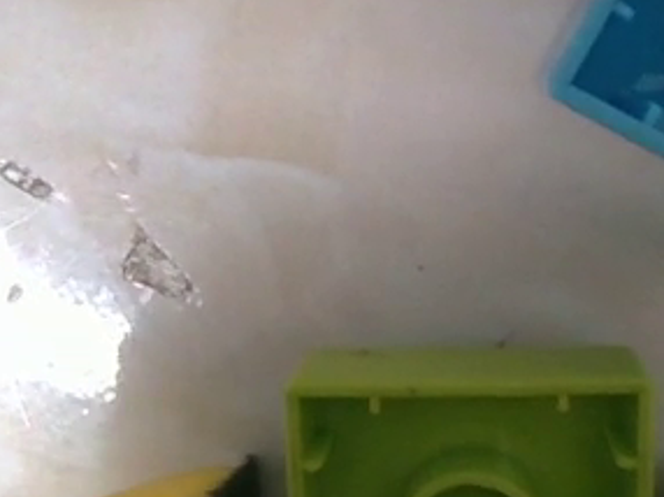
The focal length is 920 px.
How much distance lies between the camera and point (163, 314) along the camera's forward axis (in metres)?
0.10

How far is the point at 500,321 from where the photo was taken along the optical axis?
91mm

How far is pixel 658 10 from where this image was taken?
0.08 metres

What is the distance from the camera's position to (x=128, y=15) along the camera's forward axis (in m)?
0.09

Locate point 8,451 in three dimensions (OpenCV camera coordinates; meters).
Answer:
(-0.033, 0.021, 0.102)

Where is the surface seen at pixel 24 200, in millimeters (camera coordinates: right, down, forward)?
(-30, -5, 96)

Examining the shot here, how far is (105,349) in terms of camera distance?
0.10 metres

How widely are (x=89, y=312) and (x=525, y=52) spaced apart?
0.05 meters

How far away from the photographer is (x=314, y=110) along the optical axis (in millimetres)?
90

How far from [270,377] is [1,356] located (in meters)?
0.03

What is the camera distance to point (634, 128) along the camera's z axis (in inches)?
2.47

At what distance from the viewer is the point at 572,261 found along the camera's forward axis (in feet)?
0.29

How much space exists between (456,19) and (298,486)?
0.04m

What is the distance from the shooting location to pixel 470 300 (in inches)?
3.60

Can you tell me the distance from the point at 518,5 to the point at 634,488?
4.5 cm

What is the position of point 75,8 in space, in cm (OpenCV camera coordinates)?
(-2.5, -2.4, 9.2)
